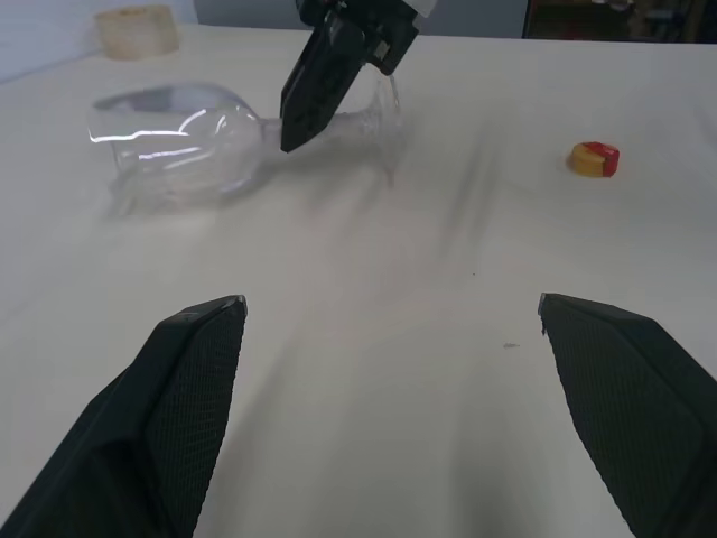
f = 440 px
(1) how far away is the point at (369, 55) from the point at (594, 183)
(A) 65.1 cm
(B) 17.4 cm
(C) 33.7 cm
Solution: (B)
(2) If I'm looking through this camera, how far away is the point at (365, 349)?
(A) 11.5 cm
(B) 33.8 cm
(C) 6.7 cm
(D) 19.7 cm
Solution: (D)
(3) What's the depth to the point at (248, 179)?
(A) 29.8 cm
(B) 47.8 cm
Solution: (A)
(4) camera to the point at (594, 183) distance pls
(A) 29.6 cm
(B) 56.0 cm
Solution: (A)
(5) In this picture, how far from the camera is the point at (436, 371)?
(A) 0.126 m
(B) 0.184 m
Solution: (B)
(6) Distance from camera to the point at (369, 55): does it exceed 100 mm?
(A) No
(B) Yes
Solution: (B)
